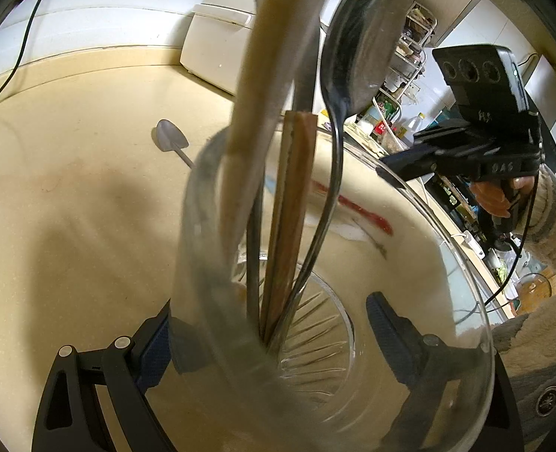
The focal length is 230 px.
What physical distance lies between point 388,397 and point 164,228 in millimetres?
206

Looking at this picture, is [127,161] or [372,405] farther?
[127,161]

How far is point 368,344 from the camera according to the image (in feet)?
0.49

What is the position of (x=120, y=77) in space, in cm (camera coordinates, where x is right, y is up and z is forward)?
(-25.4, 24.3, 24.6)

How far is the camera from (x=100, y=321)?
8.3 centimetres

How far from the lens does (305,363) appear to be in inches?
4.80

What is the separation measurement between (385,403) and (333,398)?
0.172ft

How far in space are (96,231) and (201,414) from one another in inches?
4.74

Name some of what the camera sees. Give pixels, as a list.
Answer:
- clear glass jar [320,344]
- metal spoon [361,42]
- pale wooden handle [260,109]

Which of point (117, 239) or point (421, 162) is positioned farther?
point (421, 162)

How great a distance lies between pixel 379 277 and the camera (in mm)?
225

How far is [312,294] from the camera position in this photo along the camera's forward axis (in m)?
0.16

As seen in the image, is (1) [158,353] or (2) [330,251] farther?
(2) [330,251]

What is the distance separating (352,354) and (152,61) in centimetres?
55.0

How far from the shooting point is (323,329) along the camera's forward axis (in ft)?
0.47

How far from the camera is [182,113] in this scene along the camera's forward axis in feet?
0.82

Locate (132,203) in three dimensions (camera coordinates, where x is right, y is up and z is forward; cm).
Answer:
(-10.2, 1.6, 13.7)

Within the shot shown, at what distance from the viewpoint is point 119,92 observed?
218 mm
